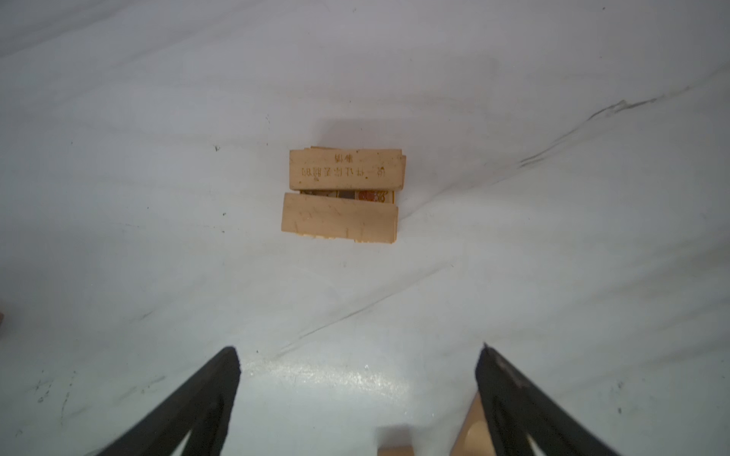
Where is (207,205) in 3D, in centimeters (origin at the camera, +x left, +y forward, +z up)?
(12.6, 21.8, 0.8)

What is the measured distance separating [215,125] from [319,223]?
131 mm

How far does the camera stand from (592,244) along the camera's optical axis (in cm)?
20.4

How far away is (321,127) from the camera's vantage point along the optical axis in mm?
213

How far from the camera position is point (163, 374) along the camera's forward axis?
0.720 ft

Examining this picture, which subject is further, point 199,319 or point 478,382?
point 199,319

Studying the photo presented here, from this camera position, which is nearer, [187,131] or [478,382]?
[478,382]

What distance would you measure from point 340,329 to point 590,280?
0.204m

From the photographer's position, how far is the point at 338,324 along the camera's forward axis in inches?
8.39

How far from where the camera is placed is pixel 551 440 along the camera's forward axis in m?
0.061

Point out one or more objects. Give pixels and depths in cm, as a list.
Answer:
- tower (341, 195): 17.6 cm
- unmarked bar (338, 217): 16.8 cm
- engraved bar (347, 169): 16.7 cm

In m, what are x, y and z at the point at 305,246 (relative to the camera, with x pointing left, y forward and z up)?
(0.043, 0.214, -0.024)

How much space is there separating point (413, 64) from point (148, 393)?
34.5cm

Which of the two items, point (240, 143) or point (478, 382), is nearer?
point (478, 382)

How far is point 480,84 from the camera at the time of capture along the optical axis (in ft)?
0.682

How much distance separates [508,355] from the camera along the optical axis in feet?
0.680

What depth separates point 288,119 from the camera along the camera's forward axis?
0.215 m

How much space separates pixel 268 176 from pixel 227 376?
15.5 centimetres
